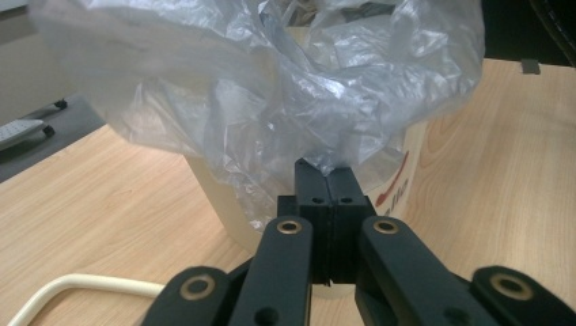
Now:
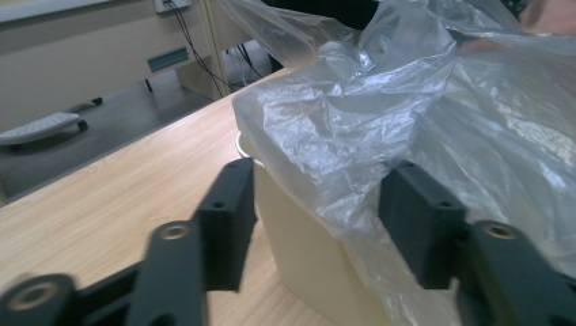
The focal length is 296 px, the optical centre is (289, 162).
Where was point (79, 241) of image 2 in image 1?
[47, 221]
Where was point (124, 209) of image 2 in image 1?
[88, 189]
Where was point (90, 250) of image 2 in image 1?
[58, 227]
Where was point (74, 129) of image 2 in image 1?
[40, 136]
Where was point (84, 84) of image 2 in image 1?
[43, 87]
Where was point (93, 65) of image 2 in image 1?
[49, 66]
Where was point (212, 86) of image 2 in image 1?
hidden
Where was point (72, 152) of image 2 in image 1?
[41, 159]
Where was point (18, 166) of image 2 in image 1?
out of view
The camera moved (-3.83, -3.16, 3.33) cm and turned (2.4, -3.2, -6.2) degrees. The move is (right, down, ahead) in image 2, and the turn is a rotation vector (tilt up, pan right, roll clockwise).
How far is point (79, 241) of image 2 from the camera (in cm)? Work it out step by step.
Match in image 1: (47, 221)
Lens distortion: small
Corrected for the turn = (47, 221) rotated by (-2.4, 3.2, 6.2) degrees = (66, 206)
Parallax in y = 206 - 241 = -35 px
Pixels from centre = 206 - 162 = 44 px
Depth = (focal length * move down - pixels from centre * move ahead) / parallax = (296 * (-3.16) - 44 * 3.33) / (-35) = (-935.36 - 146.52) / (-35) = -1081.88 / (-35) = 30.9 cm
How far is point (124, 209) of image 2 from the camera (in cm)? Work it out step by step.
Match in image 1: (88, 189)
Lens distortion: small
Corrected for the turn = (88, 189) rotated by (-2.4, 3.2, 6.2) degrees = (108, 180)
Parallax in y = 180 - 209 = -29 px
Pixels from centre = 180 - 162 = 18 px
Depth = (focal length * move down - pixels from centre * move ahead) / parallax = (296 * (-3.16) - 18 * 3.33) / (-29) = (-935.36 - 59.94) / (-29) = -995.3 / (-29) = 34.3 cm
